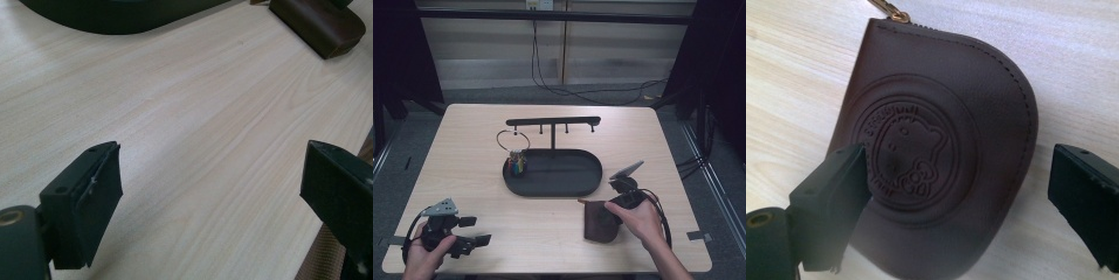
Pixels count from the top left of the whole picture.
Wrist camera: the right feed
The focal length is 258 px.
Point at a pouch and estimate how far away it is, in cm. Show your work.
Position in the image: (939, 147)
Edges: (836, 126), (1020, 185)
Size in the image = √((1020 − 836)² + (185 − 126)²) = 193 px
Real size ≈ 8.3 cm
Distance = focal length × real size / size in the image = 258 × 8.3 / 193 = 11.1 cm
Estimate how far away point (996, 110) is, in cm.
9.6
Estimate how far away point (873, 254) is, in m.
0.12
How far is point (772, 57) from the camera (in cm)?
15.2
